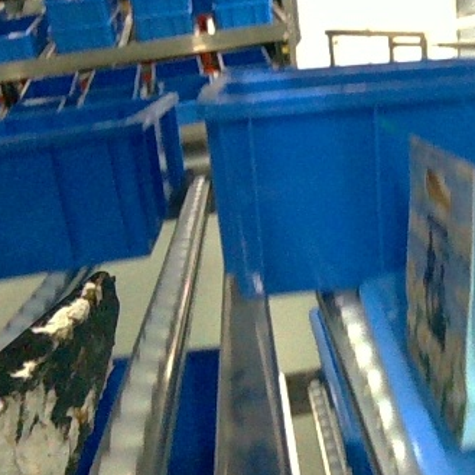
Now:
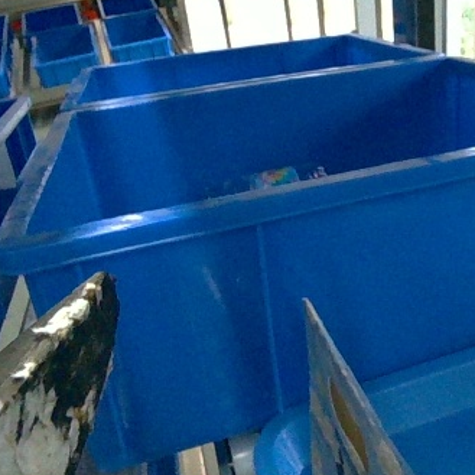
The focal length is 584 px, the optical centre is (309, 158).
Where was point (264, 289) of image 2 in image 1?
[377, 161]
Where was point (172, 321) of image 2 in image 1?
[308, 177]
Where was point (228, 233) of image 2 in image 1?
[354, 111]
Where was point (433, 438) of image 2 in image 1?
out of view
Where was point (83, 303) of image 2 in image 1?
on the gripper
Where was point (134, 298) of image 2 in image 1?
[285, 153]
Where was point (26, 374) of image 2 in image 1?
on the gripper
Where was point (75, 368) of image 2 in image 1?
on the gripper
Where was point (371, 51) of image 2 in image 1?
[468, 66]
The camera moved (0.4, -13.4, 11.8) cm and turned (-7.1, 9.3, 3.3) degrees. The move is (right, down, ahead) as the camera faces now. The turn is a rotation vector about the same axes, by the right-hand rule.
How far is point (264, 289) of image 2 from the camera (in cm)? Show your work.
Match in image 1: (377, 161)
Lens distortion: small
Corrected for the turn = (377, 161) rotated by (7.1, -9.3, -3.3) degrees = (280, 87)
Disparity in y = 87 − 289 = -202 px
Pixels from centre = 87 − 158 = -71 px
Depth = (focal length × move down − pixels from centre × move ahead) ÷ disparity = (584 × (-13.4) − (-71) × 11.8) ÷ (-202) = (-7825.6 − (-837.8)) ÷ (-202) = -6987.8 ÷ (-202) = 34.6 cm
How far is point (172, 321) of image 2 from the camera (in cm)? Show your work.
Match in image 1: (308, 177)
Lens distortion: small
Corrected for the turn = (308, 177) rotated by (7.1, -9.3, -3.3) degrees = (211, 107)
Disparity in y = 107 − 321 = -214 px
Pixels from centre = 107 − 158 = -51 px
Depth = (focal length × move down − pixels from centre × move ahead) ÷ disparity = (584 × (-13.4) − (-51) × 11.8) ÷ (-214) = (-7825.6 − (-601.8)) ÷ (-214) = -7223.8 ÷ (-214) = 33.8 cm
